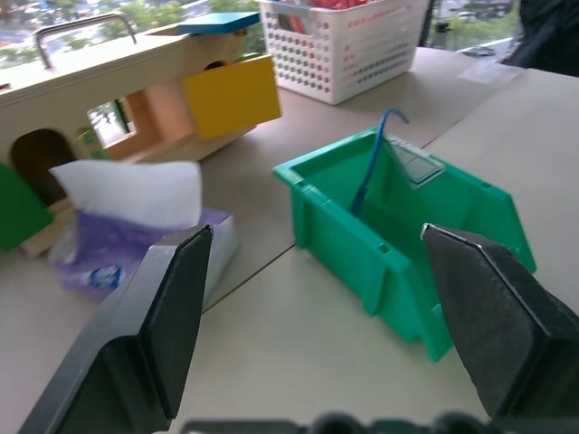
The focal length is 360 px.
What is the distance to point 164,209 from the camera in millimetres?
267

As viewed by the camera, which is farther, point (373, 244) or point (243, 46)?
point (243, 46)

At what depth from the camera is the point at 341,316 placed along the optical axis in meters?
0.261

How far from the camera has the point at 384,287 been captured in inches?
9.24

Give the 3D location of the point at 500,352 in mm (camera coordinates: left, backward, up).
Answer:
(-41, -69, -26)

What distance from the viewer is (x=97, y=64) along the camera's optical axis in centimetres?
29.8

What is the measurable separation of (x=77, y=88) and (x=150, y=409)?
301 millimetres

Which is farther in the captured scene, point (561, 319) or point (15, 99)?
point (15, 99)

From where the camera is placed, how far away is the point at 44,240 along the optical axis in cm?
31.5

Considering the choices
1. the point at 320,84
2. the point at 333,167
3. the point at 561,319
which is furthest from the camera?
the point at 320,84

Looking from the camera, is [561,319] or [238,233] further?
[238,233]

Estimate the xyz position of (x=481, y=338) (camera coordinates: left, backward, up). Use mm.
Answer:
(-41, -75, -26)

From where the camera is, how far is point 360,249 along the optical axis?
24.2cm

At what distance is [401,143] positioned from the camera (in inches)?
12.30

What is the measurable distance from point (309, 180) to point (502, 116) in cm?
37.0

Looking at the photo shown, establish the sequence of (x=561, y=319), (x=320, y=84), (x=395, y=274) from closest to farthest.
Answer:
(x=561, y=319) → (x=395, y=274) → (x=320, y=84)

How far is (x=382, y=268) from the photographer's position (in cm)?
22.3

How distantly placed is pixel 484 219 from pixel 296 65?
0.398m

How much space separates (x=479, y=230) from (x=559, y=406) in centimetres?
24.3

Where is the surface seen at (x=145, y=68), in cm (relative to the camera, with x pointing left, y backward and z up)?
(13.2, -32.4, 13.8)

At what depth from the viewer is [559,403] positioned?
0.060 metres

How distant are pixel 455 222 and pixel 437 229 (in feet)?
0.717

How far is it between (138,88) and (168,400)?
12.66 inches
